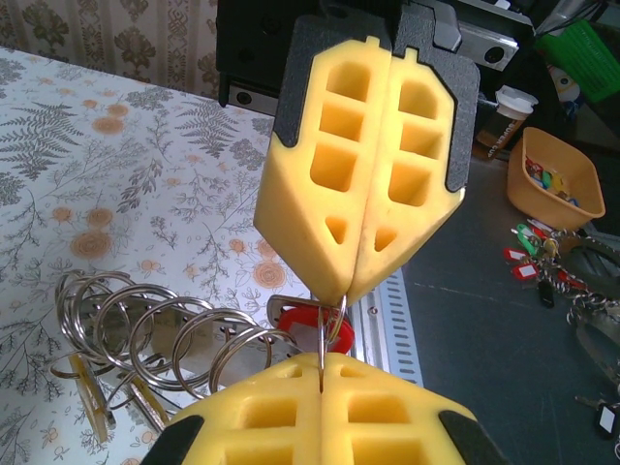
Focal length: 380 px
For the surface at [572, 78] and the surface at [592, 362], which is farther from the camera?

The surface at [572, 78].

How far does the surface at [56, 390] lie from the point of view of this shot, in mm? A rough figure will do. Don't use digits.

Three hundred twenty-one millimetres.

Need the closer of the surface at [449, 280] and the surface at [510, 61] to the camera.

The surface at [510, 61].

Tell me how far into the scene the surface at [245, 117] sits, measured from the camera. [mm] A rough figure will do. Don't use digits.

Six hundred fifty-three millimetres.

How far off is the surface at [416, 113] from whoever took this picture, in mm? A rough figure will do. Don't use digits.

One hundred five millimetres.

